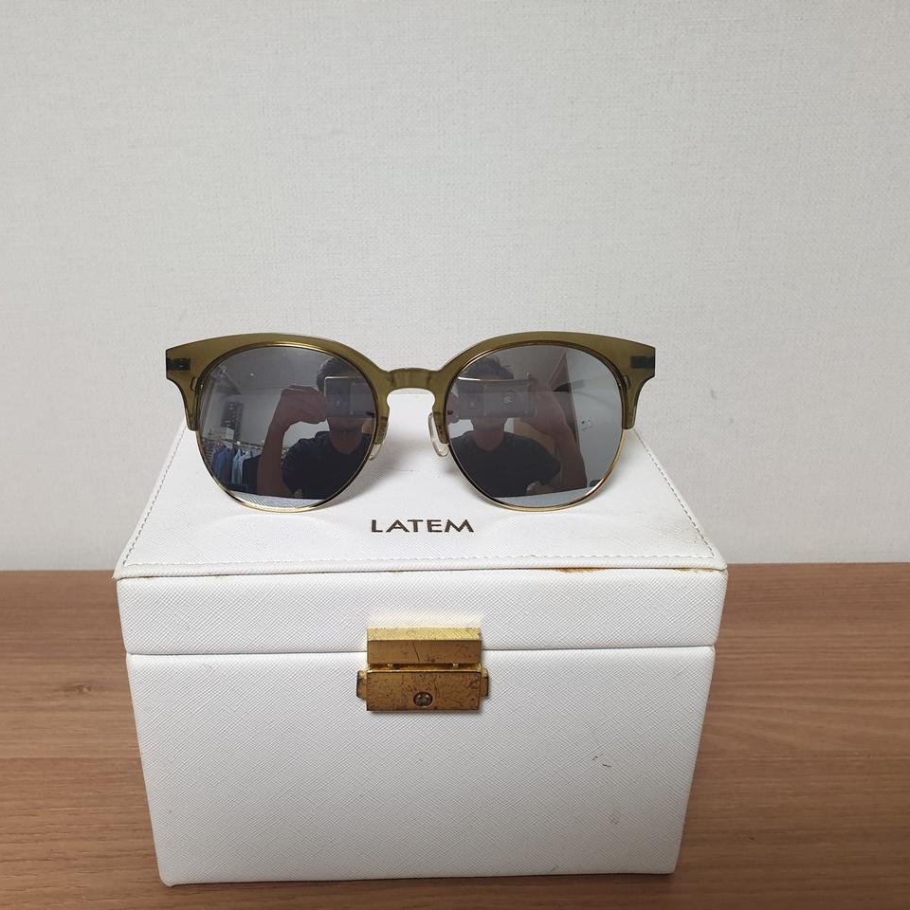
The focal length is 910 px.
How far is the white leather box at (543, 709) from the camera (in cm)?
32.7
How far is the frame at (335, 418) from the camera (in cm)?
34.2
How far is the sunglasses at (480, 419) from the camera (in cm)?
34.2
